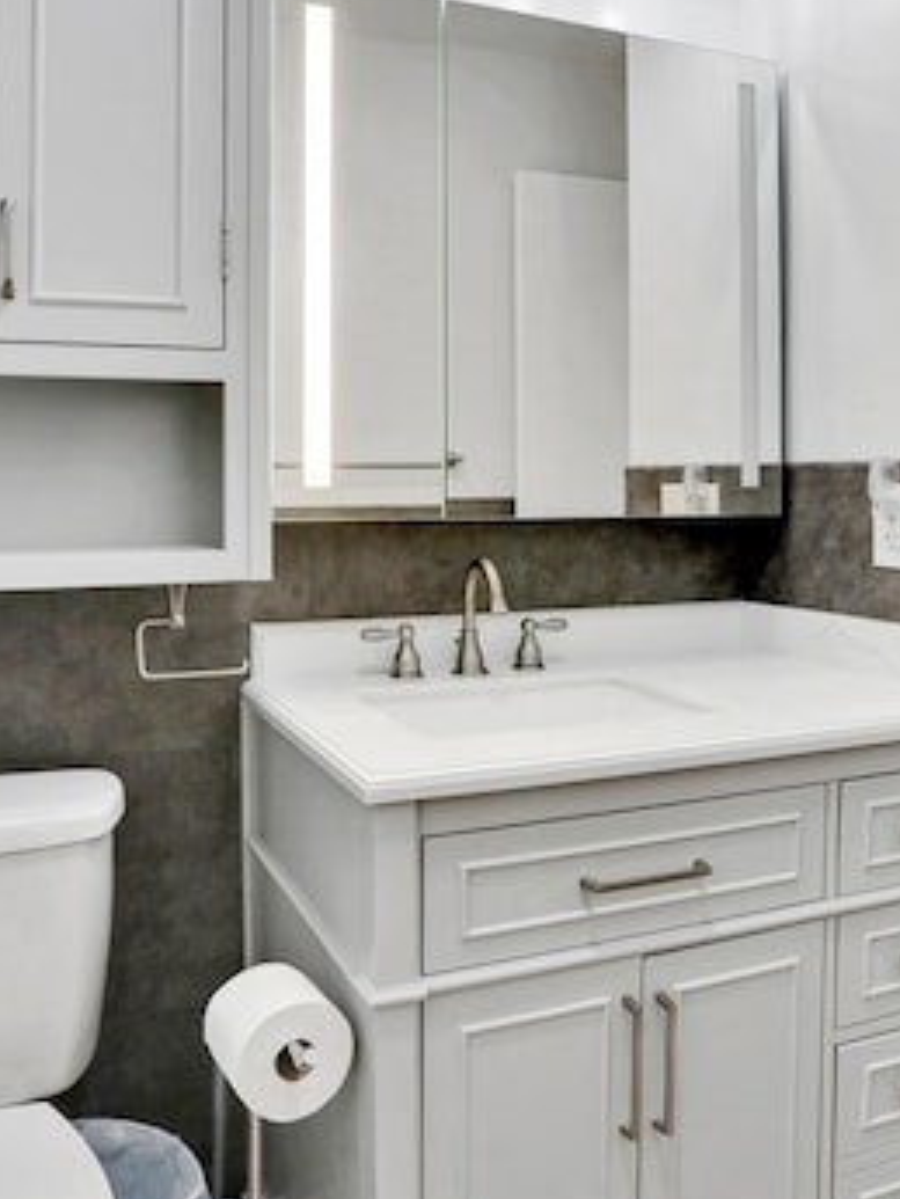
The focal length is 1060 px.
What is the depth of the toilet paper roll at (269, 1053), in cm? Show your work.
Opposite edges: (226, 980), (326, 1106)
Physical size ≈ 18.4 cm
Size in the image = √((326 - 226)² + (1106 - 980)²) = 161 px
Depth = focal length × physical size / size in the image = 1060 × 18.4 / 161 = 121.1 cm
